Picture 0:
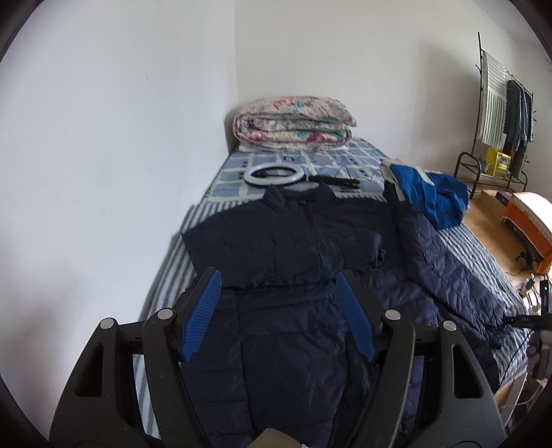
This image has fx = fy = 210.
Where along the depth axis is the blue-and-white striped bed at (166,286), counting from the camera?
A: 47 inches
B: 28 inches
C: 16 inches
C
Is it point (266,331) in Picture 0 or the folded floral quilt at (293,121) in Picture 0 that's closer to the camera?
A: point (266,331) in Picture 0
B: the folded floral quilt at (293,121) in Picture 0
A
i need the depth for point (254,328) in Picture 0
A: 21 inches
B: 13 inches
B
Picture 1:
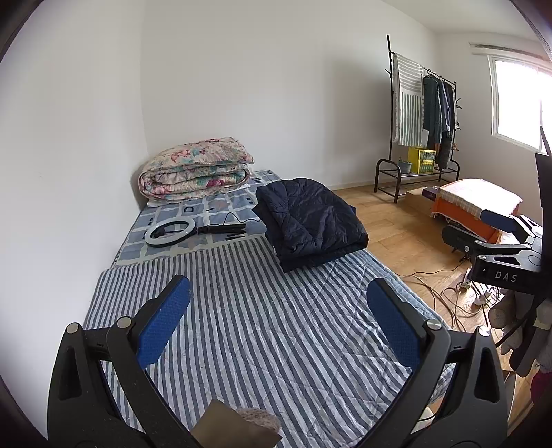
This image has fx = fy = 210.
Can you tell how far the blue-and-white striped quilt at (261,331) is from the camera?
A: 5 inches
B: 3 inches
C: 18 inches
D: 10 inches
C
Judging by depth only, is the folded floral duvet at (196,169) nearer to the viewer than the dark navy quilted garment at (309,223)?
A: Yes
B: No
B
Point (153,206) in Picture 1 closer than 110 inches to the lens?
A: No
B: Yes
B
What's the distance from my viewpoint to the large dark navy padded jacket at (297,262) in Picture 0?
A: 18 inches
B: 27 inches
A
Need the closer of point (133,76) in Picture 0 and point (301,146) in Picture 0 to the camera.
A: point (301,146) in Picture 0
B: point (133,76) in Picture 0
B
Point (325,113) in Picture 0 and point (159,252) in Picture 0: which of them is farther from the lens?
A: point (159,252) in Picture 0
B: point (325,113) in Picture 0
B
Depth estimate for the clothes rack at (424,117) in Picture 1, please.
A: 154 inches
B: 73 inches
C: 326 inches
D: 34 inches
B
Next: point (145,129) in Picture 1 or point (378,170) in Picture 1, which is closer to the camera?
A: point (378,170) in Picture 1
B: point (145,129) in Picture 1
B
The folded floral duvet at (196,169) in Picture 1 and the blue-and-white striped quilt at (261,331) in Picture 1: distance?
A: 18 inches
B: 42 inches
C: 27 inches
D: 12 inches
B
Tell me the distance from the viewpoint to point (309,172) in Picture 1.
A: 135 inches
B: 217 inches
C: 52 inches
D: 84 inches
D
